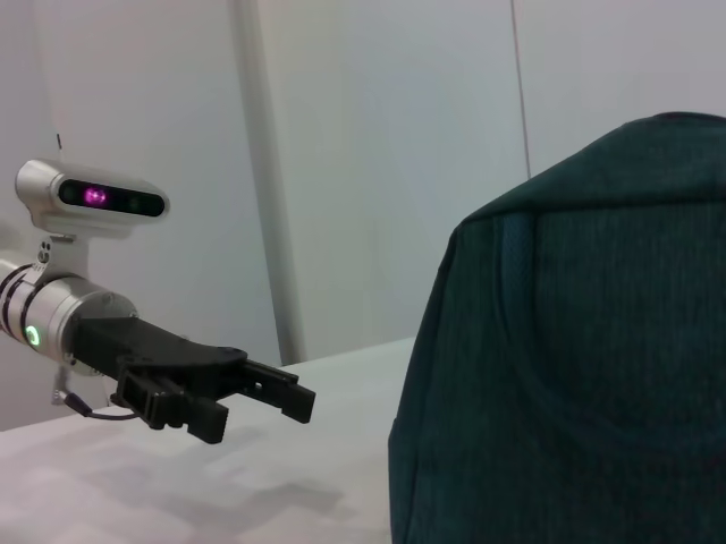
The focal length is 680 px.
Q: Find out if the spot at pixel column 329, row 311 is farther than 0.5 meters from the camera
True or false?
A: True
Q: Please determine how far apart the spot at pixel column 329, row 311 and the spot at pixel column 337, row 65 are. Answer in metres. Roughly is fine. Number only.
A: 0.39
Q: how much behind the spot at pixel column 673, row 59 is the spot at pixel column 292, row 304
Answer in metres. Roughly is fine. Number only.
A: 0.71
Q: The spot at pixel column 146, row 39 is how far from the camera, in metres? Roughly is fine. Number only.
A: 1.18
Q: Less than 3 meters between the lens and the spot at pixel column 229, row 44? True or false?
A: True
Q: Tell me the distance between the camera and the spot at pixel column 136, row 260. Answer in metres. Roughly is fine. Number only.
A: 1.17
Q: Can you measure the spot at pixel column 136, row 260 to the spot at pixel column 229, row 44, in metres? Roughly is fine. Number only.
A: 0.42
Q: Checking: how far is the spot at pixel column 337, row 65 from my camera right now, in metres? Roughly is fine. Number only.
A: 1.01
